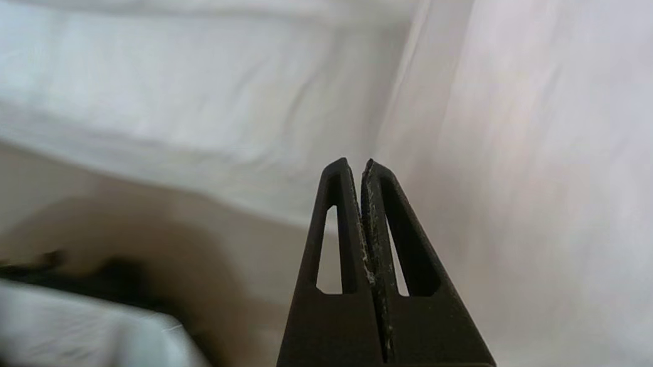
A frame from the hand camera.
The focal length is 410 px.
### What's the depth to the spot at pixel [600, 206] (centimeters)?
26 cm

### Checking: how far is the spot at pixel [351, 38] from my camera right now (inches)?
8 in

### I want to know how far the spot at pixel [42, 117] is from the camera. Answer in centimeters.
23 cm

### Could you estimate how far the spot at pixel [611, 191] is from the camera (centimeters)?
25 cm

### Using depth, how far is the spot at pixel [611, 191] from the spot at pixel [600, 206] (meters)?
0.01 m

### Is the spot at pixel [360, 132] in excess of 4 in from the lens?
yep

